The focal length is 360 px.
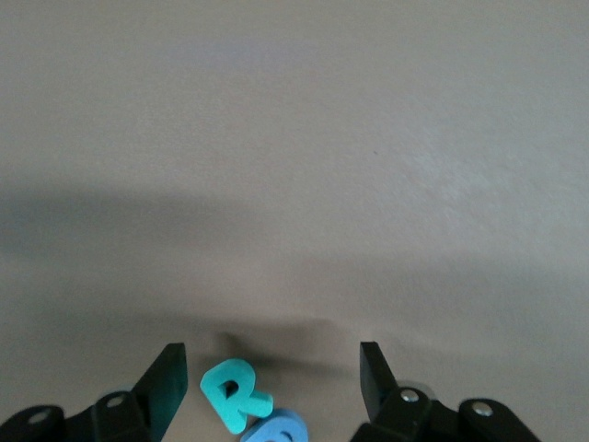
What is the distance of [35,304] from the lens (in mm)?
181

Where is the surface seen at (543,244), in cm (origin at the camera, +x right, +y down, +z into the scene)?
(13.0, 1.2, 18.6)

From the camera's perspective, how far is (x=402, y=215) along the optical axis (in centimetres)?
18.3

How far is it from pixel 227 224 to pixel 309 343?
2.96 inches

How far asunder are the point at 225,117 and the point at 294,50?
4.8 centimetres

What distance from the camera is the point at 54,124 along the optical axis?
0.176 meters

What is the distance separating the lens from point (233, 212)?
181mm

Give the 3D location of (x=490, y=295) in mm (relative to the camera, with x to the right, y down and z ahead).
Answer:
(103, 38, 187)

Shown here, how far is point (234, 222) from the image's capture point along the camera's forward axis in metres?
0.181

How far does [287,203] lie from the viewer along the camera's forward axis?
18.1 centimetres

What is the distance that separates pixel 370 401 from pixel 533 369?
117 millimetres

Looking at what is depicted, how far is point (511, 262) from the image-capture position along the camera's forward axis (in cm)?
18.6

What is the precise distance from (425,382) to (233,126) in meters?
0.167

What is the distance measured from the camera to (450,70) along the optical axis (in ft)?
0.587

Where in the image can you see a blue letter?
(277,429)
